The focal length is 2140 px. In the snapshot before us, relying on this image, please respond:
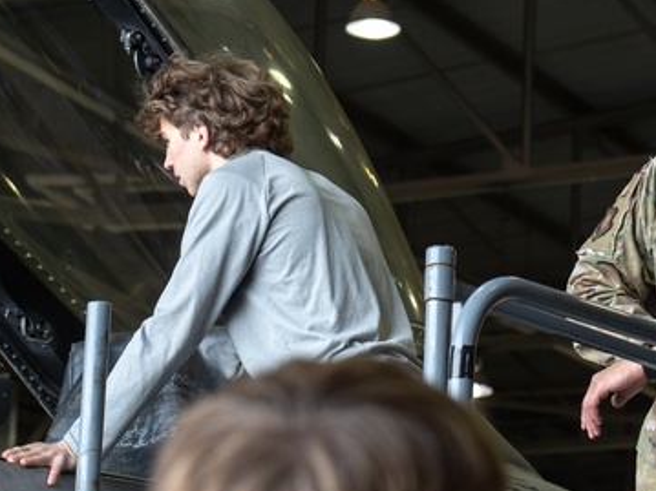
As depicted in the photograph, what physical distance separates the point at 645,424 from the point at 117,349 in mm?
1413

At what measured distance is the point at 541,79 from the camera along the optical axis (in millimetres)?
22548

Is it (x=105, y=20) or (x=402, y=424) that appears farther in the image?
(x=105, y=20)

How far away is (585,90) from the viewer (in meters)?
22.9

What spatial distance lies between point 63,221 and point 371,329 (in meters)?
1.62

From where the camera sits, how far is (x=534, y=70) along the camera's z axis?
22279mm

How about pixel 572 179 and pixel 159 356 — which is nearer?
pixel 159 356

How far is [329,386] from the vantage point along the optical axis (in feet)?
5.76

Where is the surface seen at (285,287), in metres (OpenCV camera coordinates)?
(-0.09, 0.09, 4.65)

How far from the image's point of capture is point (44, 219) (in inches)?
236

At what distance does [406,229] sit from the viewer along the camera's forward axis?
26.2 m

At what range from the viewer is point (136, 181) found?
6.17m

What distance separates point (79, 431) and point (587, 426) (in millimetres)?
1176

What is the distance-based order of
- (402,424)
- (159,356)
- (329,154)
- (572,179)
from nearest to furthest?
1. (402,424)
2. (159,356)
3. (329,154)
4. (572,179)

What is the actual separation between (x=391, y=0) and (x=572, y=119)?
11.0 ft

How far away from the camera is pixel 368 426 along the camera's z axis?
1698mm

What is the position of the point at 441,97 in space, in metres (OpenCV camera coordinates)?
(1.20, -1.57, 22.71)

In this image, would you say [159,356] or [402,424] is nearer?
[402,424]

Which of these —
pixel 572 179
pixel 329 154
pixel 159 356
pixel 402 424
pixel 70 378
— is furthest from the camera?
pixel 572 179

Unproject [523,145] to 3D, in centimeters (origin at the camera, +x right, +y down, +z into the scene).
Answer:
(181, -94, 1985)

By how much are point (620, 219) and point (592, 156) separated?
18522mm

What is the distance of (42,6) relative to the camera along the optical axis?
6027 mm

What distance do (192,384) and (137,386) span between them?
0.55m
